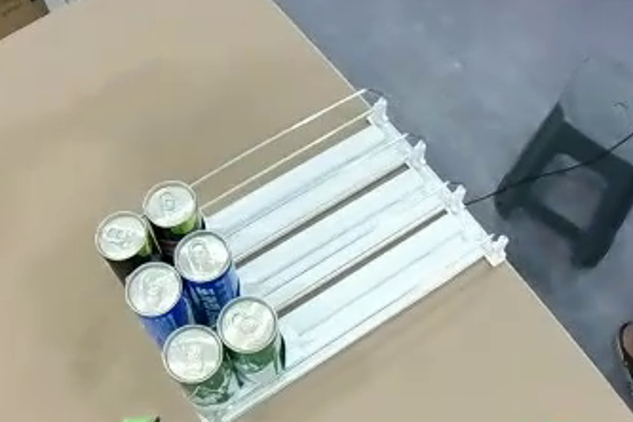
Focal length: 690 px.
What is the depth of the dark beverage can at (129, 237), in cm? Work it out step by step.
Physical size ≈ 5.3 cm
Edge pixels: (103, 258), (147, 225)
Size in the image = √((147 − 103)² + (258 − 225)²) = 55 px
Distance from the camera = focal length × physical size / size in the image = 690 × 5.3 / 55 = 66.5 cm
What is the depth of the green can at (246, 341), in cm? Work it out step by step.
Physical size ≈ 4.7 cm
Edge pixels: (228, 350), (278, 328)
Size in the image = √((278 − 228)² + (350 − 328)²) = 55 px
Distance from the camera = focal length × physical size / size in the image = 690 × 4.7 / 55 = 59.0 cm
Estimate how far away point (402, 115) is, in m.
1.94
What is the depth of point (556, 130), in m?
1.49
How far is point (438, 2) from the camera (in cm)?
213.7
